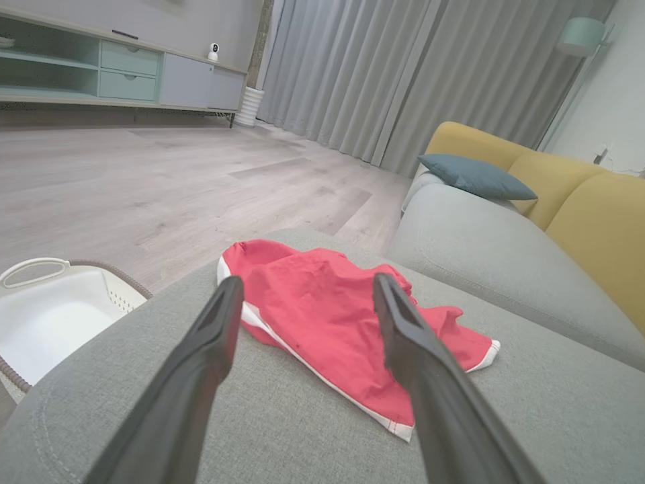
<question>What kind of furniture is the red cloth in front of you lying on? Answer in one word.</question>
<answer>Sofa</answer>
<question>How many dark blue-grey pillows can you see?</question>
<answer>There is one dark blue-grey pillow.</answer>
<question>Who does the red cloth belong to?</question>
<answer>Can't tell from the photo.</answer>
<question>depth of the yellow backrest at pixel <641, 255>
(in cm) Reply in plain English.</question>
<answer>The camera is separated from the yellow backrest at pixel <641, 255> by 90.3 centimeters.</answer>
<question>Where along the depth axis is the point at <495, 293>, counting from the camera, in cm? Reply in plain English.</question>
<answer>The picture puts the point at <495, 293> at a depth of 67.9 centimeters.</answer>
